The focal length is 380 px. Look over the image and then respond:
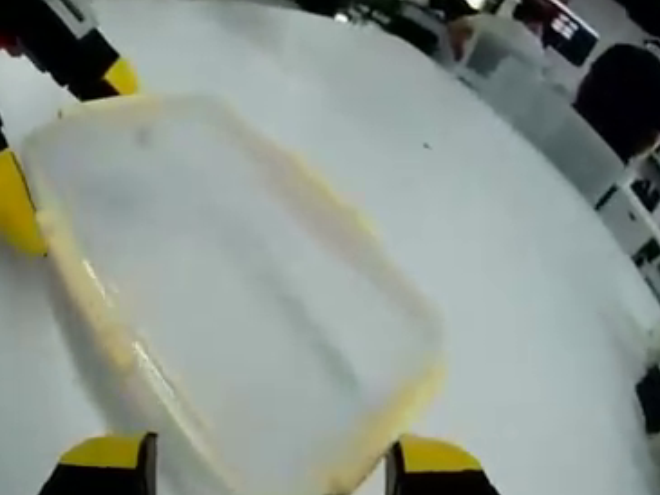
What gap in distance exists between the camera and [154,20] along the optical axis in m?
0.42

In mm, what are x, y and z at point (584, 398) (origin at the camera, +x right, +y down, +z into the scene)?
(247, 133, 282)

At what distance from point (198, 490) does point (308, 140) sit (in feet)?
0.95

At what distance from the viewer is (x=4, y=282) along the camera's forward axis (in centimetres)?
13.5

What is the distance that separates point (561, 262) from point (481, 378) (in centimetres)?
29.2

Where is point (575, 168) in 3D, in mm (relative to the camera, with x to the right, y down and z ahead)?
(639, -206, 822)

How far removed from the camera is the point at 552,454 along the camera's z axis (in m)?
0.22

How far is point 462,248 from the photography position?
12.93 inches

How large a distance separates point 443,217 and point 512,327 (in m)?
0.12

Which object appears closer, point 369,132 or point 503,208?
point 369,132

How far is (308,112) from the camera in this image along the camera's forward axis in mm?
374

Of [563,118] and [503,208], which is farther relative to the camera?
[563,118]

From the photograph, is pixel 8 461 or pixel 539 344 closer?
pixel 8 461

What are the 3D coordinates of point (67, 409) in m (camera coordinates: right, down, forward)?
(-0.104, 0.066, 0.118)

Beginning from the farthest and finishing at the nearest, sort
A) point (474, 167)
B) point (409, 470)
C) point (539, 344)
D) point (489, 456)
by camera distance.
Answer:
point (474, 167) > point (539, 344) > point (489, 456) > point (409, 470)

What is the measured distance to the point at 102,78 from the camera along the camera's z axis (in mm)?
151

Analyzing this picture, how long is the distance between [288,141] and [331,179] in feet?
0.17

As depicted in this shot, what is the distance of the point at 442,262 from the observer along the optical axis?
0.981ft

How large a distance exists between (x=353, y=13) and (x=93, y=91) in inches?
211.42

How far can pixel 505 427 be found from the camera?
8.54 inches

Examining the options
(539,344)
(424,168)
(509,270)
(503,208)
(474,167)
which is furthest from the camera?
(474,167)

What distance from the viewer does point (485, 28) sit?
1792 millimetres

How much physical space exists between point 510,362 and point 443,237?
0.12 m
